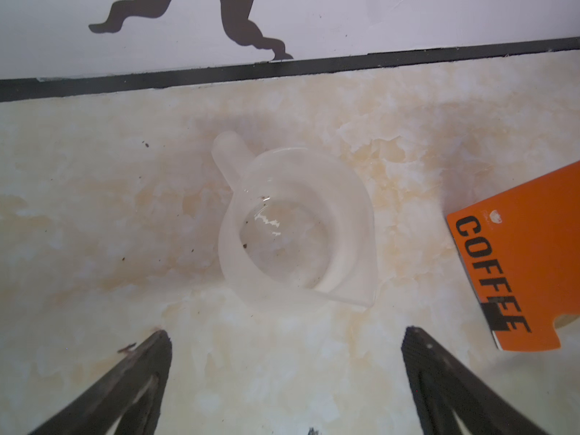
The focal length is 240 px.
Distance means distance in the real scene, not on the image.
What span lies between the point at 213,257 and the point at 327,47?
265 millimetres

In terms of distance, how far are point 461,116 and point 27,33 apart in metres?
0.437

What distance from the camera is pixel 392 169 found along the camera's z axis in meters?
0.244

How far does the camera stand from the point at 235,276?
0.633 ft

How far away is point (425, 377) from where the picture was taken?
0.085 m

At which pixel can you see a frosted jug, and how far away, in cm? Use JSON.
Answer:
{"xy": [295, 226], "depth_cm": 21.3}

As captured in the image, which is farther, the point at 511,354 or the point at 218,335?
the point at 511,354

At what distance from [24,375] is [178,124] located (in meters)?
0.200

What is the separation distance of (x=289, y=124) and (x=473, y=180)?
0.199 m

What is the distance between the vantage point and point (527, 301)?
18.3 cm

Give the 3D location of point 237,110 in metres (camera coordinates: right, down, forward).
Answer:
(-0.052, -0.100, 0.237)

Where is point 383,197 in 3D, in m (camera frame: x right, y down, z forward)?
(0.090, -0.018, 0.234)

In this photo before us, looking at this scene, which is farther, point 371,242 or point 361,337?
point 371,242

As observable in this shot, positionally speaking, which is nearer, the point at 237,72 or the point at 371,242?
the point at 371,242

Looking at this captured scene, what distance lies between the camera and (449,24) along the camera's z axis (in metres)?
0.312

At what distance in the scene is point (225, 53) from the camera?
261mm

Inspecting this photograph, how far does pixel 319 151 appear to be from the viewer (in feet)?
0.777

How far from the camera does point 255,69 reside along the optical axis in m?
0.269
